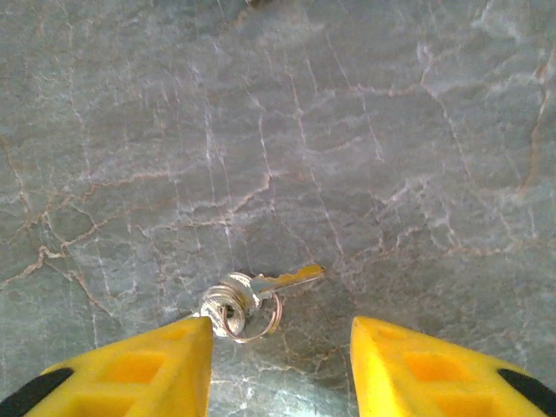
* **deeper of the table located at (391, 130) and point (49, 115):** point (49, 115)
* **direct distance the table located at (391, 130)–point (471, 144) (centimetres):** 2.4
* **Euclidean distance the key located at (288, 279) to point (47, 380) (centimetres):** 6.9
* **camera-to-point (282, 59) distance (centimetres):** 12.1
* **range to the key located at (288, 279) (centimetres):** 11.3
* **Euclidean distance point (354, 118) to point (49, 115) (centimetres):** 13.4
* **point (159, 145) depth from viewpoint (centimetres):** 13.2
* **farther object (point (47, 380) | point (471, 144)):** point (471, 144)
